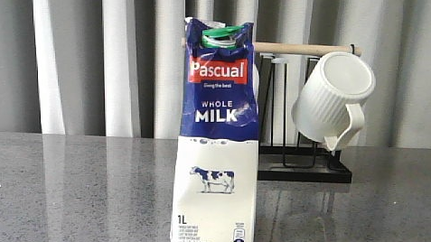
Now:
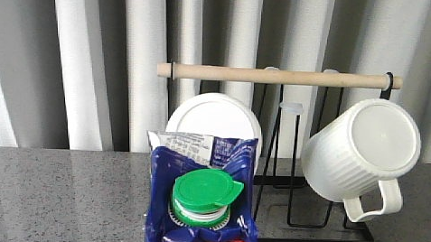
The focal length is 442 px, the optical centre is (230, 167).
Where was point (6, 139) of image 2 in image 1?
[57, 127]
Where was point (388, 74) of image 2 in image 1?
[351, 45]
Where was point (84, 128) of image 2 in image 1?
[119, 118]
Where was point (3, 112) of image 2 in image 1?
[56, 103]
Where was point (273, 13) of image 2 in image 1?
[265, 23]
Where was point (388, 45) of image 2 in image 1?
[355, 45]
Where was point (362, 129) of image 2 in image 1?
[331, 68]
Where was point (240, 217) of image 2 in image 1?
[243, 45]
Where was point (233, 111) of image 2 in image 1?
hidden
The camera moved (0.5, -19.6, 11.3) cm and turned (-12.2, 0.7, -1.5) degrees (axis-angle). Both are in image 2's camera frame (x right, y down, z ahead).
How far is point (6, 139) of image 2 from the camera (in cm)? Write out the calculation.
In image 1: (57, 127)
Lens distortion: small
Without the rotation = (57, 127) rotated by (12.2, -0.7, 1.5) degrees = (45, 23)
Shift in y = 23 - 139 = -116 px
Pixels from centre = 23 - 167 = -144 px
Depth = (focal length * move down - pixels from centre * move ahead) / shift = (442 * (-19.6) - (-144) * 11.3) / (-116) = (-8663.2 - (-1627.2)) / (-116) = -7036 / (-116) = 60.7 cm
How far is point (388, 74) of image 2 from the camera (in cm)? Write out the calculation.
In image 1: (351, 45)
Lens distortion: small
Without the rotation = (351, 45) rotated by (12.2, -0.7, 1.5) degrees = (360, -60)
Shift in y = -60 - 74 = -134 px
Pixels from centre = -60 - 167 = -227 px
Depth = (focal length * move down - pixels from centre * move ahead) / shift = (442 * (-19.6) - (-227) * 11.3) / (-134) = (-8663.2 - (-2565.1)) / (-134) = -6098.1 / (-134) = 45.5 cm
